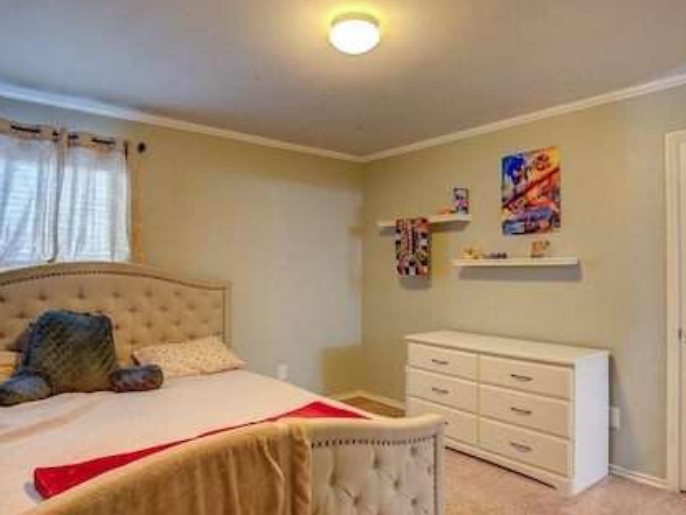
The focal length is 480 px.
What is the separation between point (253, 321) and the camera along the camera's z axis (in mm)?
4021

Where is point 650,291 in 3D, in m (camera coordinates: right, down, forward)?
(1.81, 0.20, 2.85)

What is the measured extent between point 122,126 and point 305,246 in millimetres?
1765

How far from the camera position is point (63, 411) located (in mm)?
2172

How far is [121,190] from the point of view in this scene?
10.8 ft

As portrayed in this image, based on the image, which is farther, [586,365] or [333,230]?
[333,230]

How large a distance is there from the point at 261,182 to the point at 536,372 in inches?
102

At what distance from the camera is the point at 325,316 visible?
176 inches

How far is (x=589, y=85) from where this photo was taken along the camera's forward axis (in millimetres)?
2871

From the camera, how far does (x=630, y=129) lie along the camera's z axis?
9.68 feet

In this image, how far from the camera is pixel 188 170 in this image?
12.2 ft

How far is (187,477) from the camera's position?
4.13 ft

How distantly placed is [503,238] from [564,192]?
54 cm

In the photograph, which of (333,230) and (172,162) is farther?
(333,230)

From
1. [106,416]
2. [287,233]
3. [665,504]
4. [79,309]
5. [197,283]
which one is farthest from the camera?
[287,233]

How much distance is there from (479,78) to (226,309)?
2393mm

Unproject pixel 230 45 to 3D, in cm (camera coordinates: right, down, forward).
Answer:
(-56, -105, 238)

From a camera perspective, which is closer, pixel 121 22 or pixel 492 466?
pixel 121 22

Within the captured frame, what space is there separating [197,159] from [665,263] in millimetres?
3260

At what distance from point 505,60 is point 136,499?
8.26ft

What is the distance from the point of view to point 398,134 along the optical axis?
3956 mm

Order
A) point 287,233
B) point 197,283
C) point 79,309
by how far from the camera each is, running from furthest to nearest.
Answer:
point 287,233, point 197,283, point 79,309

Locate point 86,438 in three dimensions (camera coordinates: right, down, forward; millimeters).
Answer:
(-1021, 719, 1899)
